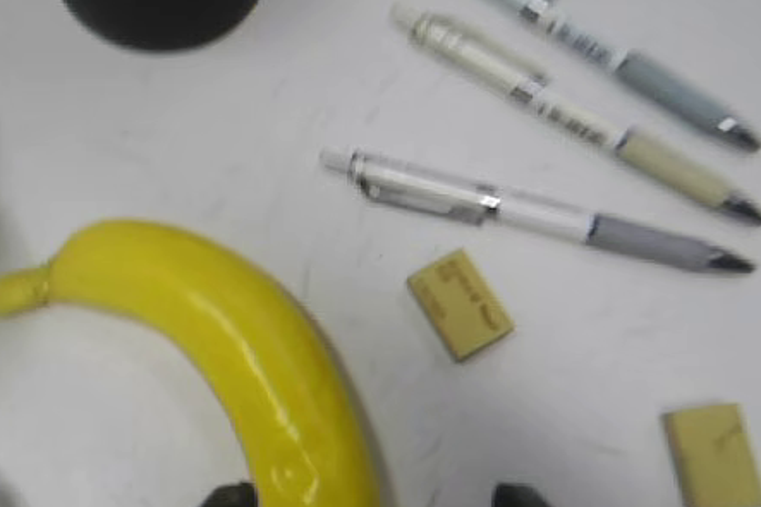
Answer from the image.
The eraser located at [452, 294]: how wide?
=> 2.1 centimetres
Give an estimate of the overall length of the eraser located at [452, 294].
=> 3.1 centimetres
Not the pixel distance, the real one: how far is the banana located at [246, 334] from the eraser located at [452, 294]?
=> 6.9 centimetres
